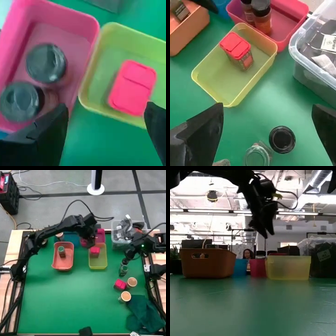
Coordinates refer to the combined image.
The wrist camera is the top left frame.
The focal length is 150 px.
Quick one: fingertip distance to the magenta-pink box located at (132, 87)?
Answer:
8.9 cm.
